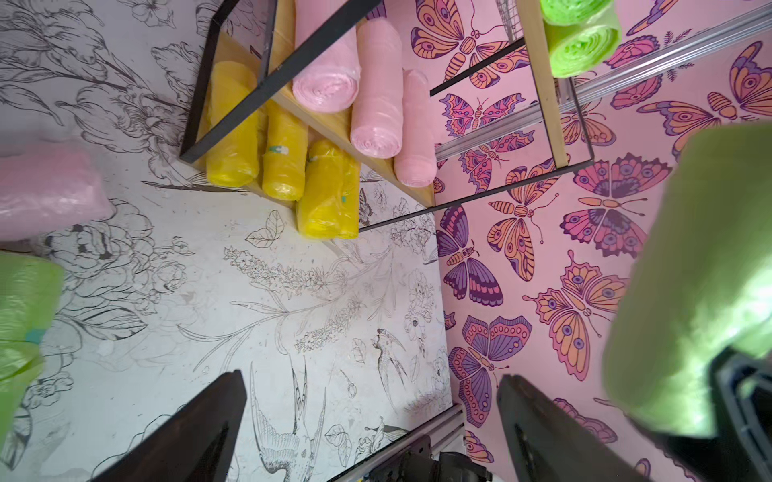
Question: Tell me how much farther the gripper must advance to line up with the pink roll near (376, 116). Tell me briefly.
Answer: Close to 21.3 centimeters.

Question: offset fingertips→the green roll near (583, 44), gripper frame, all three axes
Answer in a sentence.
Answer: You'd move 17.2 centimeters to the right, 12.0 centimeters up and 20.1 centimeters forward.

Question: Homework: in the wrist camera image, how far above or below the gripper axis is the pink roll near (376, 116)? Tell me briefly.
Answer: 6.7 centimeters up relative to the gripper axis.

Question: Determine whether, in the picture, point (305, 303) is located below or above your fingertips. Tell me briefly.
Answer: In the picture, point (305, 303) is above the fingertips.

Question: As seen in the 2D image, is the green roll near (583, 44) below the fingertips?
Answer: No.

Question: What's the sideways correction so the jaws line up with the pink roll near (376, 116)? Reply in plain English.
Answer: Roughly 0.3 centimeters to the right for the pink roll near (376, 116).

